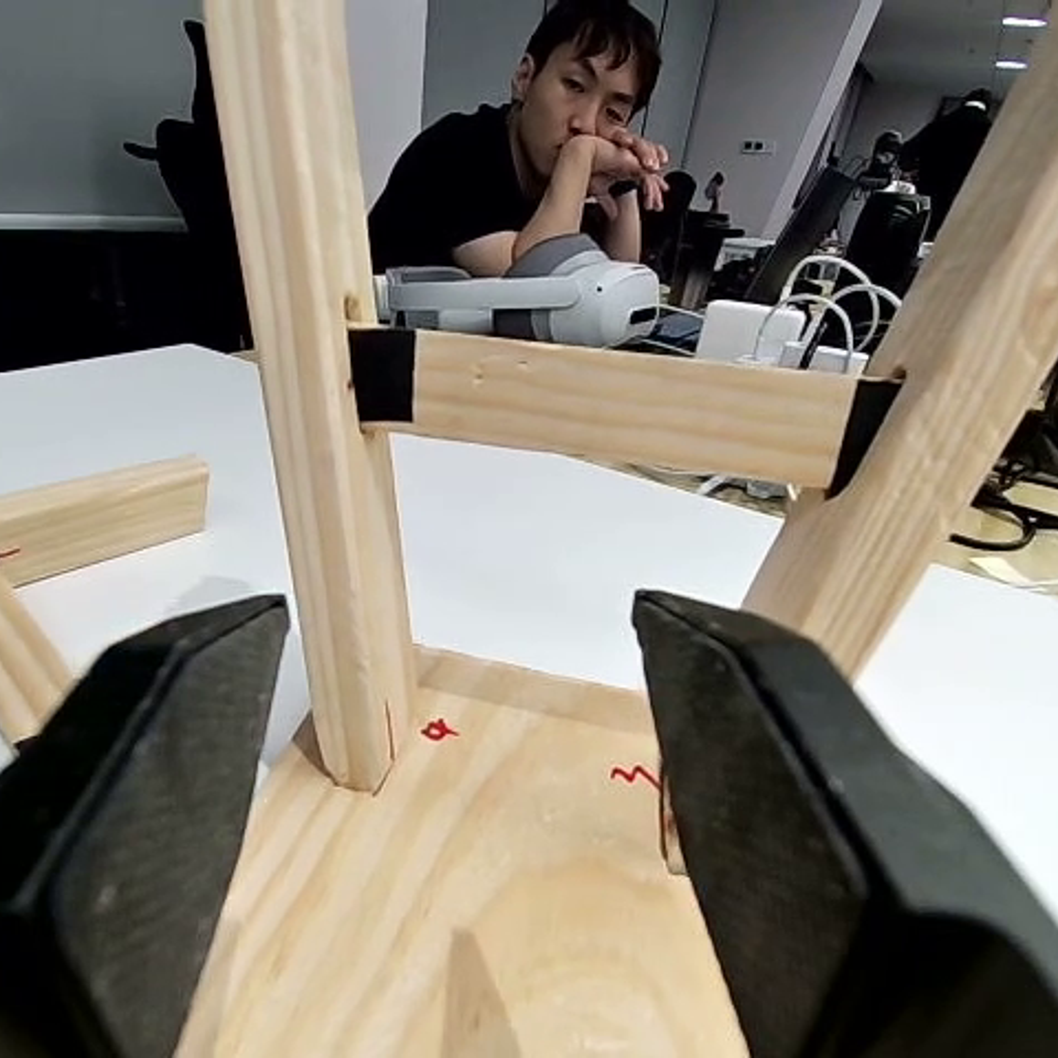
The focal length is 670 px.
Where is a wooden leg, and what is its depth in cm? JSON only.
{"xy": [1037, 230], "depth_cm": 11.4}
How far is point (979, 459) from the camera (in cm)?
12.7
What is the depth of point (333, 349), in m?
0.147
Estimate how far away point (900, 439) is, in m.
0.130
